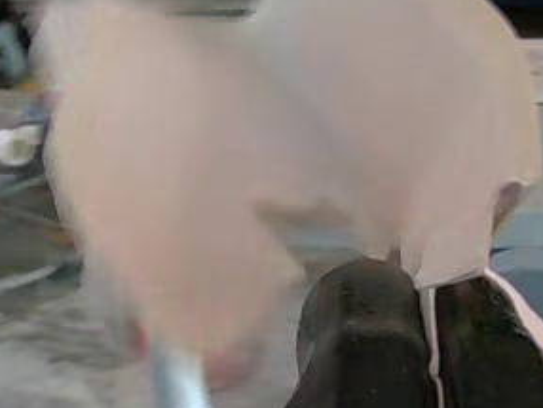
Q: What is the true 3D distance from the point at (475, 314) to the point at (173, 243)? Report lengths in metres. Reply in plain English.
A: In the real scene, the point at (475, 314) and the point at (173, 243) are separated by 0.053 m, point to point.
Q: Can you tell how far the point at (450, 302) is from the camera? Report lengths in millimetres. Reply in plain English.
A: From the lens, the point at (450, 302) is about 84 mm away.
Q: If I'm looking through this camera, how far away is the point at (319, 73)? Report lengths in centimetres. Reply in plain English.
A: The point at (319, 73) has a depth from the camera of 12.3 cm.
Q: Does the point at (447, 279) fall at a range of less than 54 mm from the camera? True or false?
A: false
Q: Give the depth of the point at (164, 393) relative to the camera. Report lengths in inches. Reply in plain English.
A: The distance from the camera to the point at (164, 393) is 39.0 in.
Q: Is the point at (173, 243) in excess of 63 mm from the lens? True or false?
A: true
